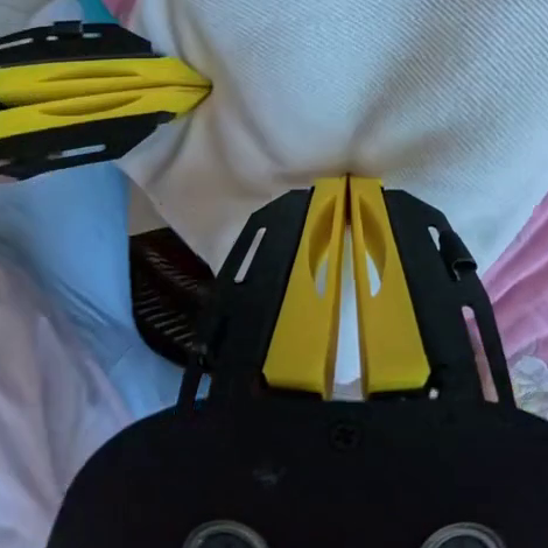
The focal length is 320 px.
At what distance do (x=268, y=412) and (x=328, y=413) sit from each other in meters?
0.01

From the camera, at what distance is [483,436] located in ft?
0.15

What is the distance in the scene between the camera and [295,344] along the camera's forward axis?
7.2cm

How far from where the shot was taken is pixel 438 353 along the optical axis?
0.207ft

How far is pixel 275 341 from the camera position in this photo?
73 mm

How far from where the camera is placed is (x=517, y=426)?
0.05 m

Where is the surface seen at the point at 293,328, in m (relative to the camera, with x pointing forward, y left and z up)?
(0.074, -0.004, -0.012)

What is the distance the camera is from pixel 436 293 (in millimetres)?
72

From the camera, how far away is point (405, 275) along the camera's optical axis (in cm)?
7.7

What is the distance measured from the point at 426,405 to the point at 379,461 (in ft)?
0.04

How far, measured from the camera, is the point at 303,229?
9.4 cm

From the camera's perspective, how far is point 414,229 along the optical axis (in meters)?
0.09

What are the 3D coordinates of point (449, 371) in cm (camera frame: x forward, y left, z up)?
(6.0, -3.4, -2.2)

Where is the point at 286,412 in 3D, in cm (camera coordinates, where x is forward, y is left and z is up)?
(5.7, -0.1, -2.5)
